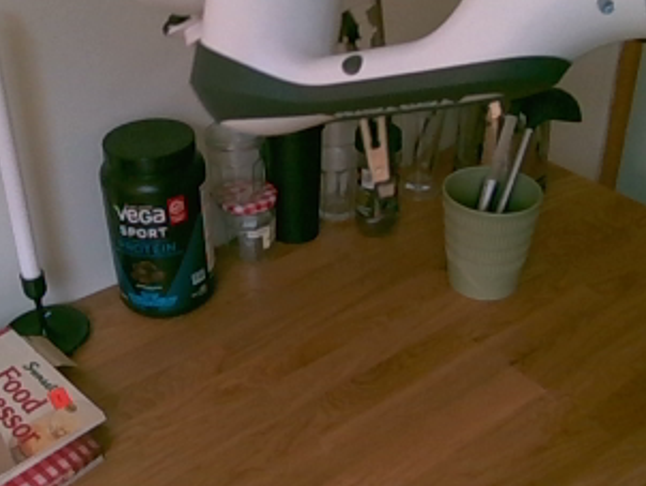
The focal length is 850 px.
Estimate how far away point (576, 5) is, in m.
0.449
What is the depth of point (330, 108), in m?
0.545
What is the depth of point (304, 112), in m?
0.556
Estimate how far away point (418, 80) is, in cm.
50.4
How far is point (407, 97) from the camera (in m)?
0.515
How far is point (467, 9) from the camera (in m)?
0.482
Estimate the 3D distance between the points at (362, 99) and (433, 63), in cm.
5.2
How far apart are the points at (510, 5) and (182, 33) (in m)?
0.387
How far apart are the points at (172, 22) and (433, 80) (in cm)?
33.5
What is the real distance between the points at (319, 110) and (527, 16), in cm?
14.7
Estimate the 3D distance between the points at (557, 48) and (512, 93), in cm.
4.0
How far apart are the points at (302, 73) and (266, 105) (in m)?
0.032
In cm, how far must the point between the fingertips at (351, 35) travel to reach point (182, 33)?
19.0
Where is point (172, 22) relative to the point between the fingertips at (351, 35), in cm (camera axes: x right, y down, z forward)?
-16.7, 1.2, -11.9
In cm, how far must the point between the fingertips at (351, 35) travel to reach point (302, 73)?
34.7
